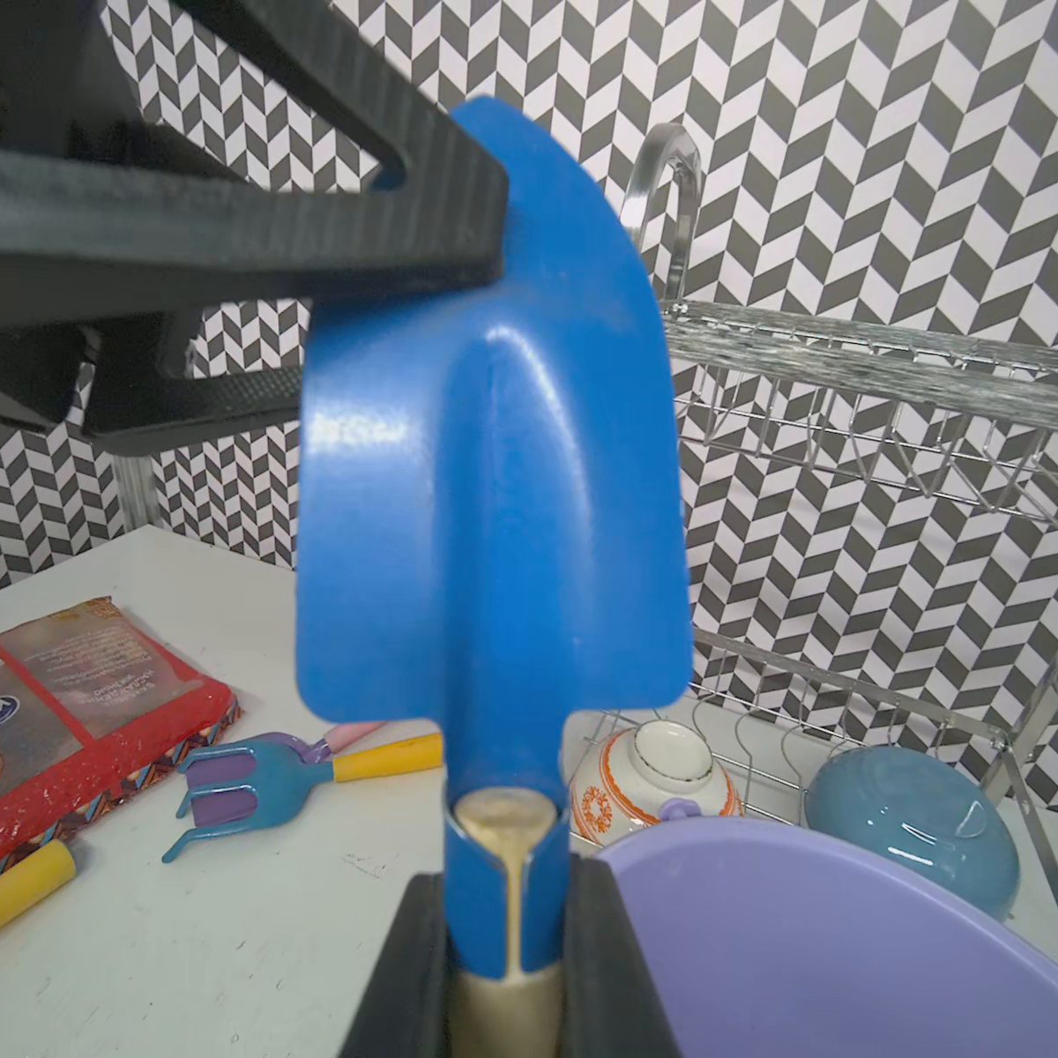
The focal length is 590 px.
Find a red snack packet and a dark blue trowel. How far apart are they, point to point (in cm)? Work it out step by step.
Red snack packet: at (26, 725), depth ≈ 42.5 cm
Dark blue trowel: at (494, 503), depth ≈ 8.2 cm
Gap across the image ≈ 34.1 cm
Depth gap = 42.5 - 8.2 = 34.3 cm
Total distance = sqrt(gap across the image^2 + depth gap^2) = sqrt(34.1^2 + 34.3^2) = 48.4 cm
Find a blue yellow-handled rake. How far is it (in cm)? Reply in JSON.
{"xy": [246, 789], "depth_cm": 42.0}
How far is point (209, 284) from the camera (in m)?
0.07
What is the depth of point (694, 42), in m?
0.41
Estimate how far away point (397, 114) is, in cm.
8.0
